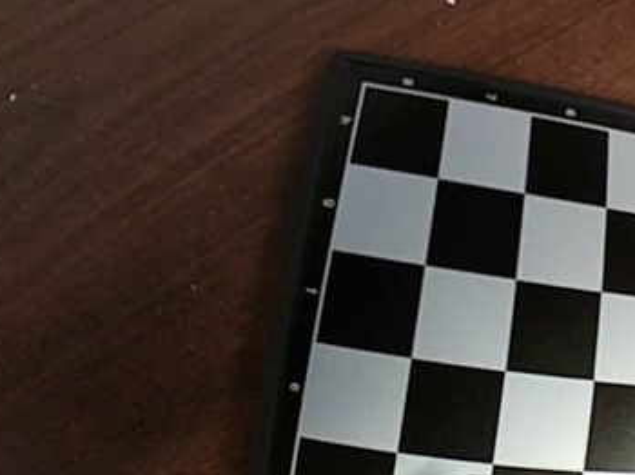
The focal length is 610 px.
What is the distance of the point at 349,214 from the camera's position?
0.686ft

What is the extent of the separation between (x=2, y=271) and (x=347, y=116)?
6.01 inches

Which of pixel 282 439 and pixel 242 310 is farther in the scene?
pixel 242 310

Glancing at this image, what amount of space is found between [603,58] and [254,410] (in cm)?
20.3

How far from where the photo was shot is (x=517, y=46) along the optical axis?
240mm

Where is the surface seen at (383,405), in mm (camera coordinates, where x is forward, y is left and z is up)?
(193, -20, -54)

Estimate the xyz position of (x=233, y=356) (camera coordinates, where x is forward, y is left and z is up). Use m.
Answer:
(0.217, 0.031, -0.042)

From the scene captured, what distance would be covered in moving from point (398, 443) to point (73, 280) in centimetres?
13.5

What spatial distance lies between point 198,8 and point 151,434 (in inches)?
6.92

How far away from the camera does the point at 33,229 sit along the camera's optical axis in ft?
0.77

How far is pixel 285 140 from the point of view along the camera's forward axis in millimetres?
235

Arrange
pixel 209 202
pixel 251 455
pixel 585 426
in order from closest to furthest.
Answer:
1. pixel 585 426
2. pixel 251 455
3. pixel 209 202

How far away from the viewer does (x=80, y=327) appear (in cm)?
22.3

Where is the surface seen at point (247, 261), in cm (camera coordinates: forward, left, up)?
(22.4, 2.6, -0.9)

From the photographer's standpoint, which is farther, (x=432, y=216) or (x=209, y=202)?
(x=209, y=202)

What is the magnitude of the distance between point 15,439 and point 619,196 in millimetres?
248

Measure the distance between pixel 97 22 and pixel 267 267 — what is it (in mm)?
139

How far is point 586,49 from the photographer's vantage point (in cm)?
23.7

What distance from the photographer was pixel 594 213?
0.20m

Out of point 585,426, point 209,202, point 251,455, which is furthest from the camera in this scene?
point 209,202

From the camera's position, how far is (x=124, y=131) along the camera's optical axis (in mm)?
241

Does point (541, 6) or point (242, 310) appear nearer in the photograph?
point (242, 310)

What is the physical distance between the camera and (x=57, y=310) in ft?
0.74
